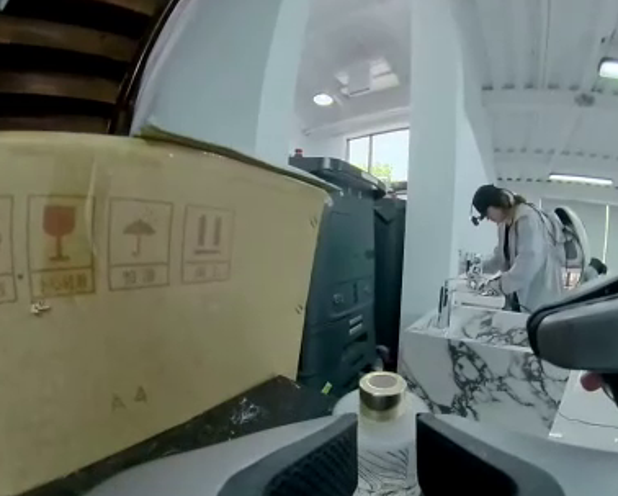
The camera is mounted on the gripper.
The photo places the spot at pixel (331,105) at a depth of 655 cm.
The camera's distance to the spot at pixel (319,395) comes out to 27 cm.
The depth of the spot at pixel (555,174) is 286 cm.
